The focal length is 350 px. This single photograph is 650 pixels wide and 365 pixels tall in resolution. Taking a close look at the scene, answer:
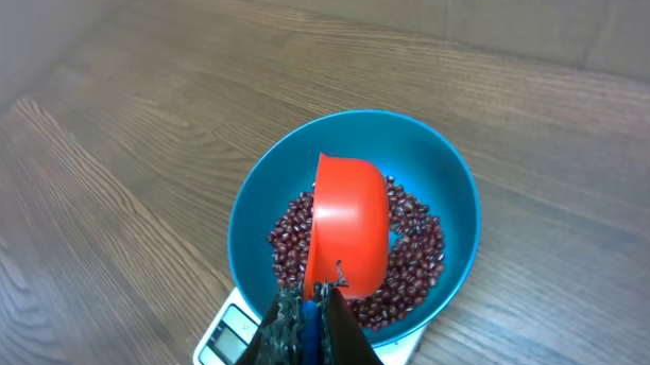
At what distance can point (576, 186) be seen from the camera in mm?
292

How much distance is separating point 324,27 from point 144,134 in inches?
12.17

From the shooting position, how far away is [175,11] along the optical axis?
0.678m

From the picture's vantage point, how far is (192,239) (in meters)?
0.381

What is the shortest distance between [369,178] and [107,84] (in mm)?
649

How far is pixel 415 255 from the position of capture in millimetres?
253

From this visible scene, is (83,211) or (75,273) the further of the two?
(83,211)

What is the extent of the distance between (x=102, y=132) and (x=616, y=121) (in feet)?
2.158

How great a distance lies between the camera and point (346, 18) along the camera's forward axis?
498mm

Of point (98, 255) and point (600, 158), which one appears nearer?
point (600, 158)

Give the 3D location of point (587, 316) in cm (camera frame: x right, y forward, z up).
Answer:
(18.6, 24.6, -9.5)

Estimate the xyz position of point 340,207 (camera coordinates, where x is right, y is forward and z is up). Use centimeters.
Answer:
(0.6, 13.1, -0.9)

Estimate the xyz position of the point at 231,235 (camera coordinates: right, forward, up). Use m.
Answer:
(-0.067, 0.243, -0.037)

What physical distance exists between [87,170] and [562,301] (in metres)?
0.591

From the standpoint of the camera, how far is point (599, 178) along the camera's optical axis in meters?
0.290

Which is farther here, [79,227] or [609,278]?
[79,227]

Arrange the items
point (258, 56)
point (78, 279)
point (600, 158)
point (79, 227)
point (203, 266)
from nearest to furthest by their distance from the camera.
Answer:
point (600, 158), point (203, 266), point (78, 279), point (79, 227), point (258, 56)

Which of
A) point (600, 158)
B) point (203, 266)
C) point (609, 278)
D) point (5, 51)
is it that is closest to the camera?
point (609, 278)

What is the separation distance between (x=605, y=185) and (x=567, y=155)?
0.123 ft

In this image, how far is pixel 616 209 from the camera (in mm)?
275

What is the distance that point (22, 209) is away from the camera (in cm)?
50.1

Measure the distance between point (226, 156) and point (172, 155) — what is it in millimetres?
89

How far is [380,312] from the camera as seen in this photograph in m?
0.236
